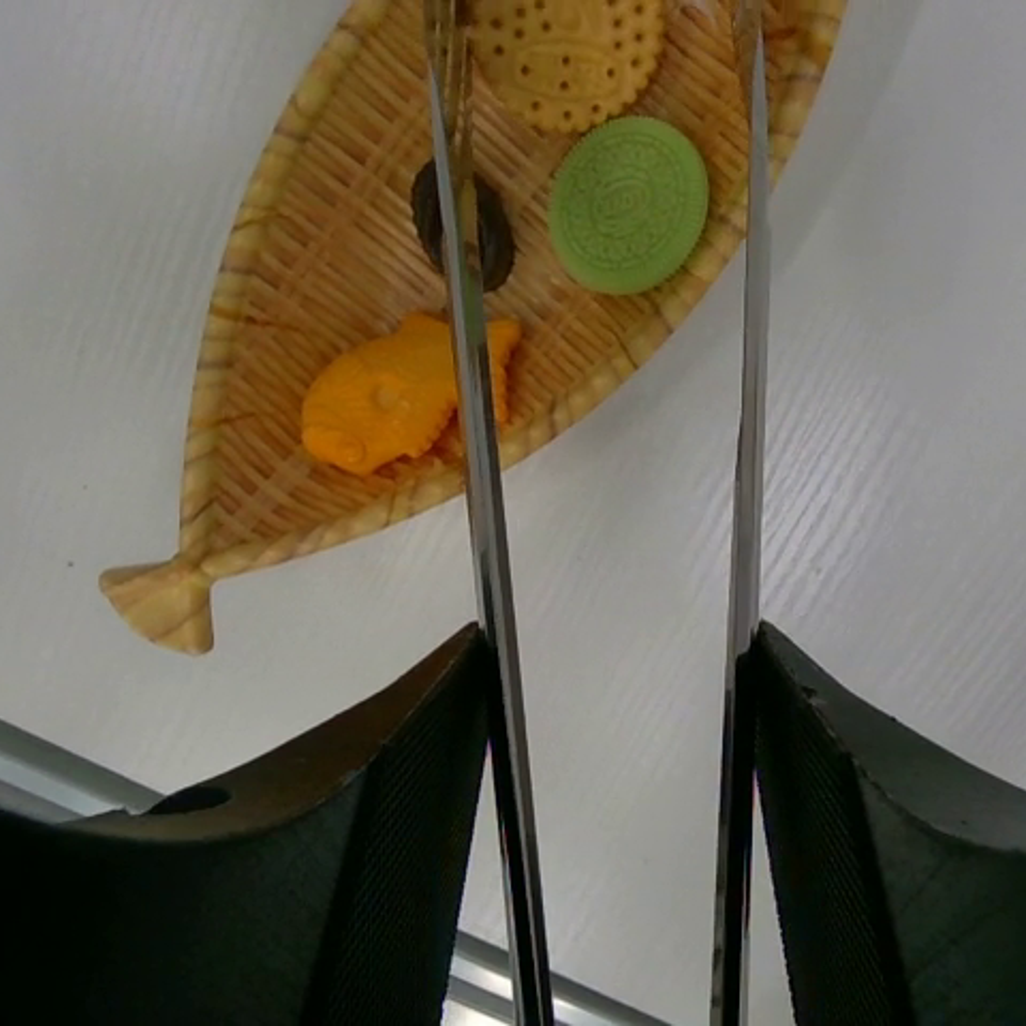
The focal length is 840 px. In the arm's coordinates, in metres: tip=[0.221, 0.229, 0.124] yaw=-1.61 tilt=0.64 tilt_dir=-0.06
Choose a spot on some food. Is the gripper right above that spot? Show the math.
Food: pixel (629, 191)
Going straight down, the gripper lands at: (614, 504)
Error right in the picture ≈ 0.004 m
Error up in the picture ≈ 0.086 m
Picture right, in the arm's axes = (cos(yaw), sin(yaw)) = (cos(-1.61), sin(-1.61)) = (-0.039, -0.999)
Picture up, in the arm's axes = (-sin(yaw), cos(yaw)) = (0.999, -0.039)
Move = error right · picture right + error up · picture up = 0.004 · (-0.039, -0.999) + 0.086 · (0.999, -0.039) = (0.086, -0.007) m
New position = tip + move = (0.221, 0.229) + (0.086, -0.007) = (0.307, 0.222) m
Distance to move = √(0.086² + (-0.007)²) = 0.086 m
Lined up (within 0.02 m)? 0.086 ≥ 0.02, so no
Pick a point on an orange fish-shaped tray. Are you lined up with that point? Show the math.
Orange fish-shaped tray: pixel (325, 268)
Going straight down, the gripper lands at: (614, 504)
Error right in the picture ≈ -0.077 m
Error up in the picture ≈ 0.068 m
Picture right, in the arm's axes = (cos(yaw), sin(yaw)) = (cos(-1.61), sin(-1.61)) = (-0.039, -0.999)
Picture up, in the arm's axes = (-sin(yaw), cos(yaw)) = (0.999, -0.039)
Move = error right · picture right + error up · picture up = -0.077 · (-0.039, -0.999) + 0.068 · (0.999, -0.039) = (0.071, 0.074) m
New position = tip + move = (0.221, 0.229) + (0.071, 0.074) = (0.292, 0.303) m
Distance to move = √(0.071² + 0.074²) = 0.103 m
Lined up (within 0.02 m)? 0.103 ≥ 0.02, so no
